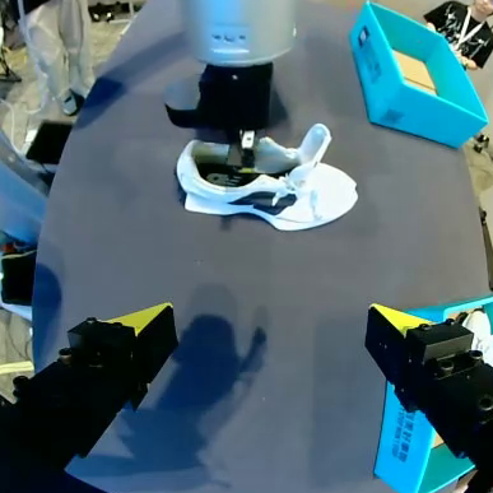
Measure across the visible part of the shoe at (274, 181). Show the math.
Physical size ≈ 25.2 cm
Opposite edges: (185, 193), (343, 172)
Size in the image = √((343 − 185)² + (193 − 172)²) = 159 px
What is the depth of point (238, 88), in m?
0.218
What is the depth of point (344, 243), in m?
0.456
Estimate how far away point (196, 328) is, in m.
0.368
